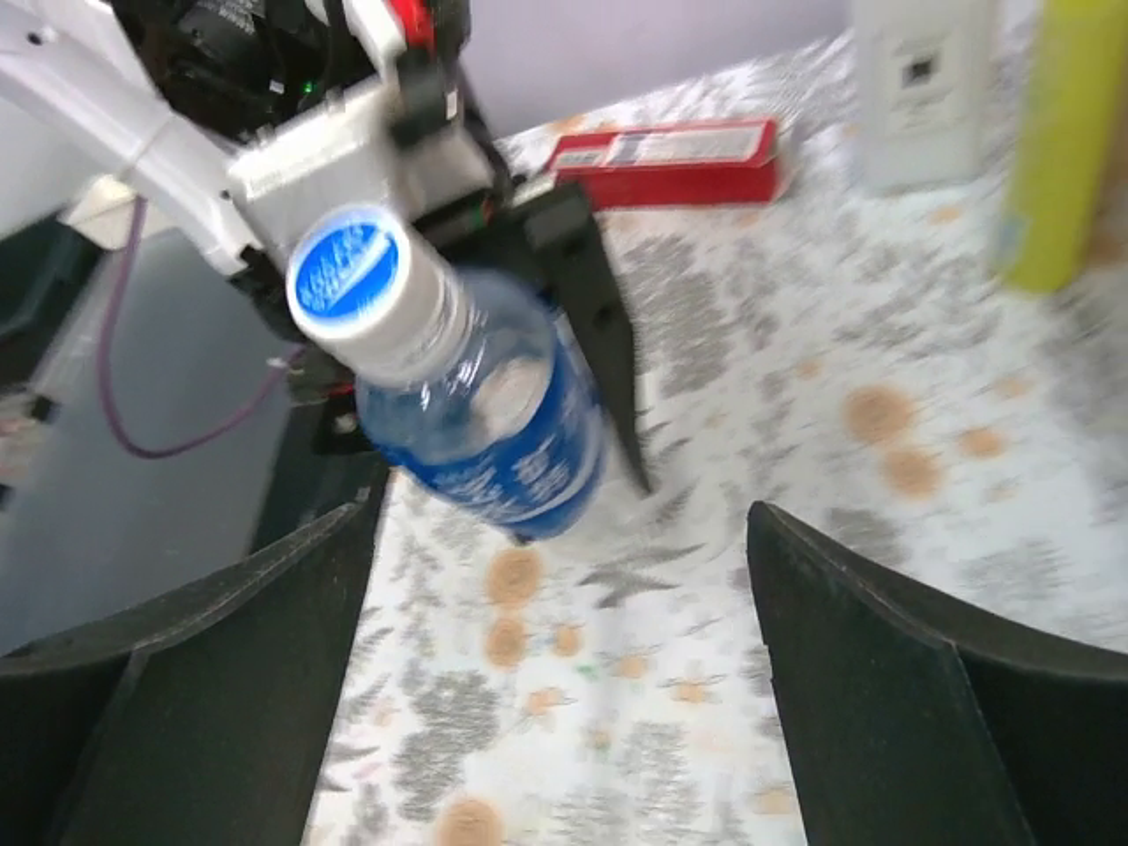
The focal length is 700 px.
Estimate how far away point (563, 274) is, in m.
0.223
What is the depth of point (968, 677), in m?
0.067
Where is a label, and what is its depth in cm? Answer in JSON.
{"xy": [734, 145], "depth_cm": 50.3}
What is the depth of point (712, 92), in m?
0.610
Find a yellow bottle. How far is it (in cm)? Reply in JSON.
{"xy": [1076, 97], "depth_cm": 29.9}
